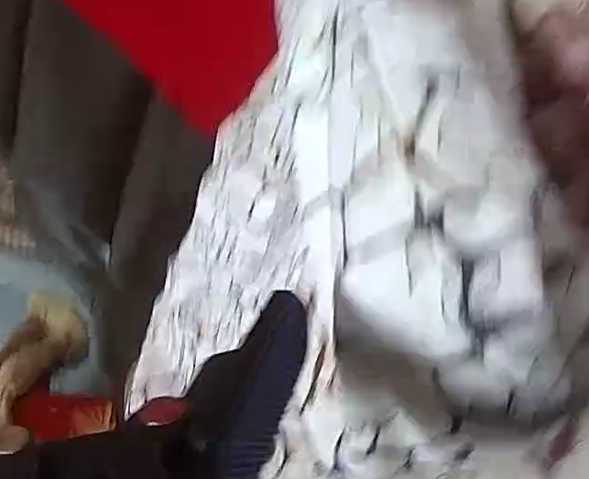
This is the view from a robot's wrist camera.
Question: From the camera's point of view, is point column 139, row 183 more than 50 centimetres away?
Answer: yes

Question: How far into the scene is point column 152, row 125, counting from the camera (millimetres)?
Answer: roughly 763 millimetres

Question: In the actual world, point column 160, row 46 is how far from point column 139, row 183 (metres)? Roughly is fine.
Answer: roughly 0.32 metres

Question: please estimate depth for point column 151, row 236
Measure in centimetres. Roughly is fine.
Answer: roughly 89 centimetres

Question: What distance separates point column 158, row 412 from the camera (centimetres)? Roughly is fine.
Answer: roughly 9 centimetres

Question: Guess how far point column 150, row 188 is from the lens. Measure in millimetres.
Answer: roughly 829 millimetres

